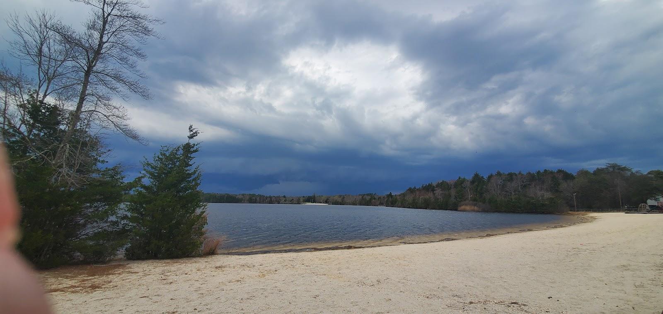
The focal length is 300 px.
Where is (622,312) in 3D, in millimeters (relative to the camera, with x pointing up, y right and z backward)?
(-3252, 6076, -6348)

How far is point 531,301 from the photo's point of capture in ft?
23.4

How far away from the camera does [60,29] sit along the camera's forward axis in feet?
39.3

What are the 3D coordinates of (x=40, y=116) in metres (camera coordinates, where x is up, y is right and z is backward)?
(1.57, -11.28, -11.77)

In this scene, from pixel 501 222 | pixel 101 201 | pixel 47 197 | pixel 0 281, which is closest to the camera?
pixel 0 281

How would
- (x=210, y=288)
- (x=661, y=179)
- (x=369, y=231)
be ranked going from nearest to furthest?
(x=210, y=288) < (x=369, y=231) < (x=661, y=179)

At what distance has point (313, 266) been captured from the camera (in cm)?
1177

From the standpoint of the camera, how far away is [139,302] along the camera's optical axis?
7332 millimetres

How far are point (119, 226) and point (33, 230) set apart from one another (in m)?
3.26

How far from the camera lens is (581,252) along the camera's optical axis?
1330 centimetres

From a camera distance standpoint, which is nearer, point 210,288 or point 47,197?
point 210,288

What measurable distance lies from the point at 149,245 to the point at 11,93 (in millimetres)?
7505

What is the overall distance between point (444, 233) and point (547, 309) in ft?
86.8

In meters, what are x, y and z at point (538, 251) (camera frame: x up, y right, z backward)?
(-4.40, 9.65, -14.12)

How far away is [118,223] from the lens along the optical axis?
13.2 meters

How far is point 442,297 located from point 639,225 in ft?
95.8

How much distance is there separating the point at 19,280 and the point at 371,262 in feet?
41.0

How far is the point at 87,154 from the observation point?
11906 millimetres

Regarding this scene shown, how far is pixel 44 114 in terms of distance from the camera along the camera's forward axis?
471 inches

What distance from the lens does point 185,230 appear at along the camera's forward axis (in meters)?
14.1

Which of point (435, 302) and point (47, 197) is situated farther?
point (47, 197)

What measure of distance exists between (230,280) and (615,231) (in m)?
27.1

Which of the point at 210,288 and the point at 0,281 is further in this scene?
the point at 210,288
